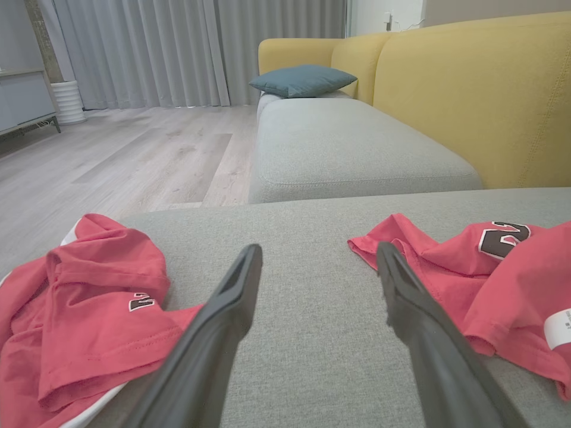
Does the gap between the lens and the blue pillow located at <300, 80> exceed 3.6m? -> No
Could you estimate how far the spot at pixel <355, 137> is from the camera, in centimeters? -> 80.5cm
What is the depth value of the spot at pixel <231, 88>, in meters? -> 3.616m
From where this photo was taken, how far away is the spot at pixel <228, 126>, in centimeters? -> 266.8cm
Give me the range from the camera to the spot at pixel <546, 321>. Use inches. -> 7.8in
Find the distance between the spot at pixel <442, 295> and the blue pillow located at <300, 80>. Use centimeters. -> 163.3cm
